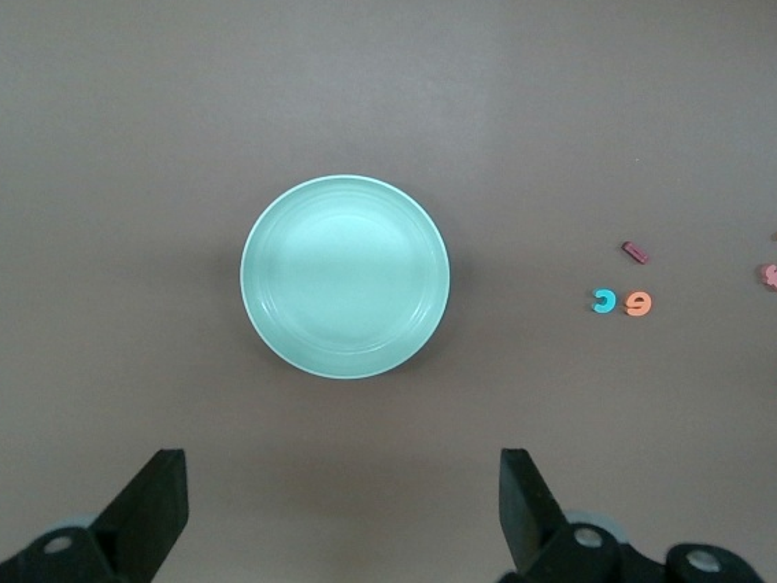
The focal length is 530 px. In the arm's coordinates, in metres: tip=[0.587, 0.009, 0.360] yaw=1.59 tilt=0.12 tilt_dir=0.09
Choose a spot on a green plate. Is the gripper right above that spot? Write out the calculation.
Green plate: pixel (344, 268)
Where the gripper would land: (364, 248)
Error right in the picture ≈ -0.019 m
Error up in the picture ≈ -0.020 m
Picture right, in the arm's axes = (cos(yaw), sin(yaw)) = (cos(1.59), sin(1.59)) = (-0.019, 1.000)
Picture up, in the arm's axes = (-sin(yaw), cos(yaw)) = (-1.000, -0.019)
Move = error right * picture right + error up * picture up = -0.019 * (-0.019, 1.000) + (-0.020) * (-1.000, -0.019) = (0.020, -0.019) m
New position = tip + move = (0.587, 0.009) + (0.020, -0.019) = (0.607, -0.010) m
Length of the move = sqrt(0.020^2 + (-0.019)^2) = 0.028 m
Lined up (within 0.02 m)? 0.028 >= 0.02, so no
